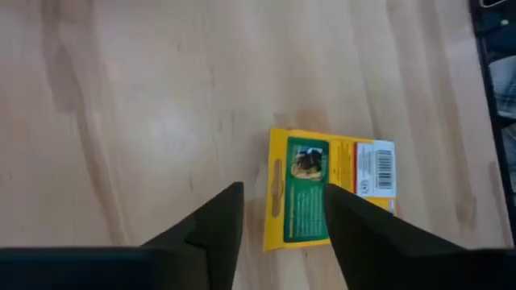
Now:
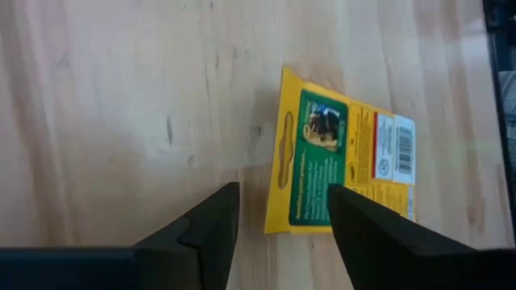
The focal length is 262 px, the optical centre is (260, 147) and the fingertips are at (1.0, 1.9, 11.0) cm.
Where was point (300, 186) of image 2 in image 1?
[291, 212]
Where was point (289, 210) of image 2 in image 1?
[283, 232]
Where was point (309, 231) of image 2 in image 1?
[301, 245]
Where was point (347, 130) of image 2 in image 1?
[329, 162]
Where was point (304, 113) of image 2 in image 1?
[291, 155]
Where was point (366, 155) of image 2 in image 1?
[347, 179]
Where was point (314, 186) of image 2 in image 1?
[303, 211]
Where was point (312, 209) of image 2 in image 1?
[302, 228]
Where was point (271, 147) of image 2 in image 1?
[265, 186]
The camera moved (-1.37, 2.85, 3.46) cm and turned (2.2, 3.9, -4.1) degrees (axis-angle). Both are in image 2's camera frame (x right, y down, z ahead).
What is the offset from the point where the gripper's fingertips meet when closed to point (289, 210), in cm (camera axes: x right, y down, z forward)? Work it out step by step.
Same point in image 1: (283, 232)
Lens distortion: small
Without the rotation = (283, 232) rotated by (-2.2, -3.9, 4.1) degrees = (259, 244)
Shift in y = 244 - 210 = 34 px
Pixels from centre = 244 - 147 = 97 px
Depth = (focal length * move down - pixels from centre * move ahead) / shift = (262 * 2.85 - 97 * 3.46) / 34 = (746.7 - 335.62) / 34 = 411.08 / 34 = 12.1 cm
Right of the camera = (x - centre x) * depth / focal length = (289 - 260) * 12.1 / 262 = 1.3 cm
Down from the camera = (y - centre y) * depth / focal length = (210 - 147) * 12.1 / 262 = 2.9 cm
Offset = (right, down, depth) - fingertips = (1.3, 2.9, 12.1) - (1.0, 1.9, 11.0) = (0.3, 1.0, 1.1) cm
Between the fingers? maybe
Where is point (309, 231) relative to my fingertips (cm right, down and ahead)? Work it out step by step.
Same point in image 1: (301, 245)
Lens distortion: small
Without the rotation = (301, 245) rotated by (-2.2, -3.9, 4.1) degrees = (276, 258)
Shift in x = 276 - 309 = -33 px
Pixels from centre = 276 - 260 = 16 px
Depth = (focal length * move right - pixels from centre * move ahead) / shift = (262 * (-1.37) - 16 * 3.46) / (-33) = (-358.94 - 55.36) / (-33) = -414.3 / (-33) = 12.6 cm
Right of the camera = (x - centre x) * depth / focal length = (309 - 260) * 12.6 / 262 = 2.4 cm
Down from the camera = (y - centre y) * depth / focal length = (231 - 147) * 12.6 / 262 = 4.0 cm
Offset = (right, down, depth) - fingertips = (2.4, 4.0, 12.6) - (1.0, 1.9, 11.0) = (1.4, 2.1, 1.6) cm
Between the fingers? no
